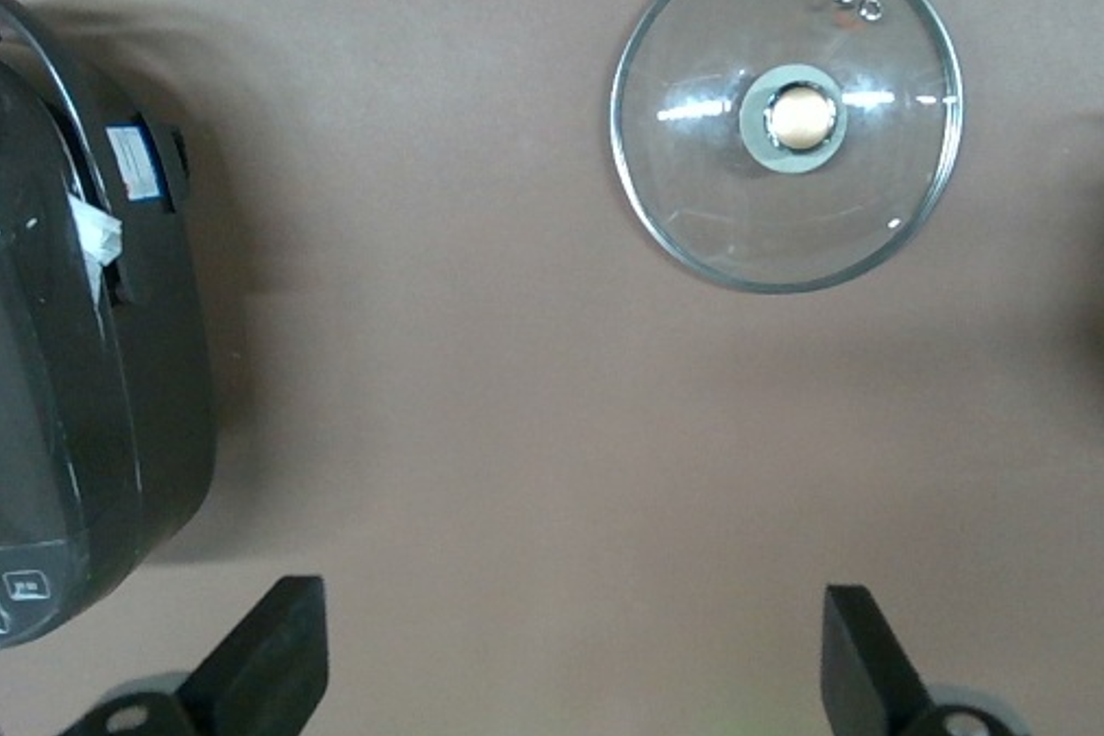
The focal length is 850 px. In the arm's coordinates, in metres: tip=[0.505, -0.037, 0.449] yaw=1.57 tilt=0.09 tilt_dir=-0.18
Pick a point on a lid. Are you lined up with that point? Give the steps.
Lid: at (788, 84)
Spot straight below the gripper: (624, 284)
Error right in the image ≈ 0.106 m
Error up in the image ≈ 0.134 m
Image right, in the arm's axes = (cos(yaw), sin(yaw)) = (cos(1.57), sin(1.57)) = (0.001, 1.000)
Image up, in the arm's axes = (-sin(yaw), cos(yaw)) = (-1.000, 0.001)
Move = error right × image right + error up × image up = 0.106 × (0.001, 1.000) + 0.134 × (-1.000, 0.001) = (-0.134, 0.106) m
Target = tip + move = (0.505, -0.037) + (-0.134, 0.106) = (0.371, 0.069) m
Length of the move = √((-0.134)² + 0.106²) = 0.171 m
Lined up (within 0.02 m)? 0.171 ≥ 0.02, so no
